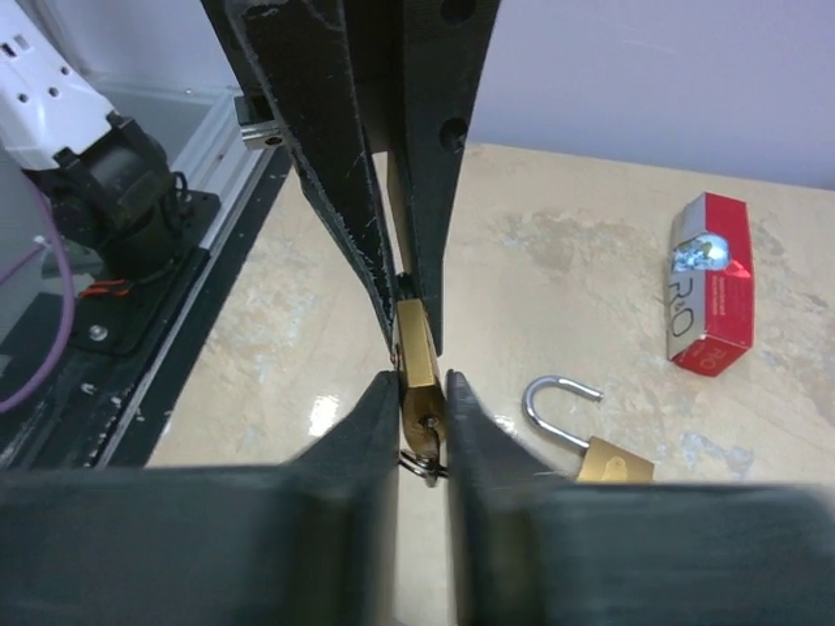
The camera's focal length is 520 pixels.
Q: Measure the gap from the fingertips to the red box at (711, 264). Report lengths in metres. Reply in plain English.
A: Distance is 0.414 meters.
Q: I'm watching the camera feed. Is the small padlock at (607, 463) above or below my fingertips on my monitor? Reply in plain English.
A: In the picture, the small padlock at (607, 463) is below the fingertips.
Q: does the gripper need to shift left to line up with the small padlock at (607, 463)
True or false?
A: false
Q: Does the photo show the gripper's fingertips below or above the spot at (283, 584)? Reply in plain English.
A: In the photo, the gripper's fingertips are above the spot at (283, 584).
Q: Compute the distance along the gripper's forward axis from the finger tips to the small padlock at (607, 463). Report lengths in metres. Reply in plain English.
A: About 0.081 meters.
